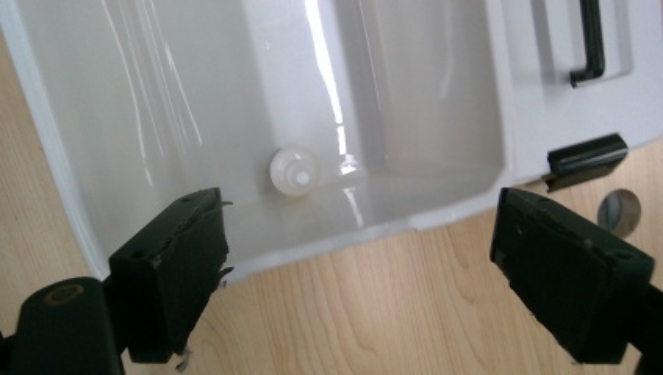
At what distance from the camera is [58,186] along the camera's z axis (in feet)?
0.38

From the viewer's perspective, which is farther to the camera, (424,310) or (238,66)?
(424,310)

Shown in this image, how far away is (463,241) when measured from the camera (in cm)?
28.8

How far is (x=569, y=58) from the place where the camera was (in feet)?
0.83

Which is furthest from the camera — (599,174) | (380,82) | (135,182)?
(599,174)

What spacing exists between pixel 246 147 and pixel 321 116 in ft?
0.20

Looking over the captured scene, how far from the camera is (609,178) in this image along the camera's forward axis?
0.31 metres

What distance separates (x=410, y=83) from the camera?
0.24 meters

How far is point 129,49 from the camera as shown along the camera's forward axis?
226 millimetres

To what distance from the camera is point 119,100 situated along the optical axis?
0.729 feet

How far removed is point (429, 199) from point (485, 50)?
9.5cm

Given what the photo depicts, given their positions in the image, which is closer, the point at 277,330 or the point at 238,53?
the point at 238,53

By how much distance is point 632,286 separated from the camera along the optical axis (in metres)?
0.06

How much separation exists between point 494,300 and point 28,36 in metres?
0.34

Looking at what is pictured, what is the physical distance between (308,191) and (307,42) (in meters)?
0.11

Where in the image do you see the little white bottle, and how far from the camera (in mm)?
(294, 171), 246 mm

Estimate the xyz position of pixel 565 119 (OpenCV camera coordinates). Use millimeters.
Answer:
(181, -52, 260)

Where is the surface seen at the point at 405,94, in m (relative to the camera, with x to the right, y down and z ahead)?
(0.054, -0.067, 0.244)
